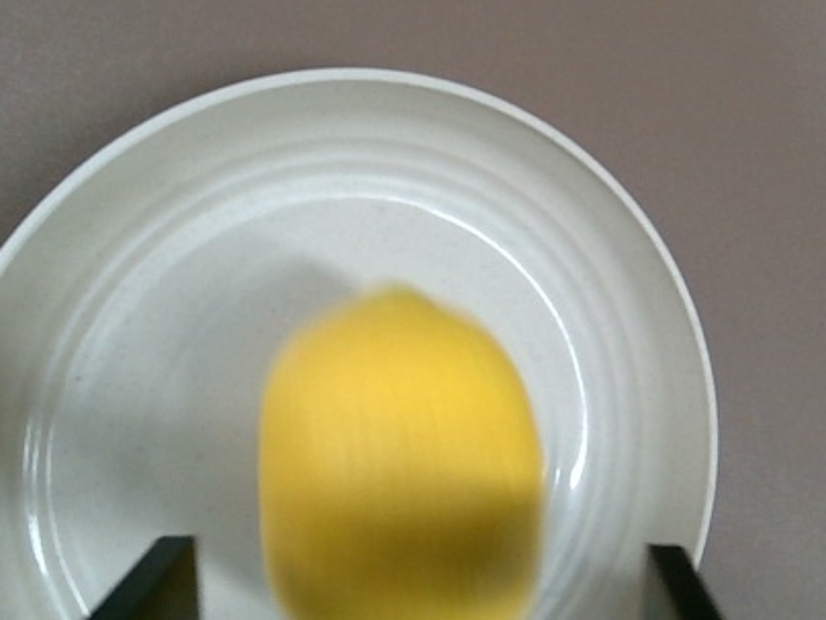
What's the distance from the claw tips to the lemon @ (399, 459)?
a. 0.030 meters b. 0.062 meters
a
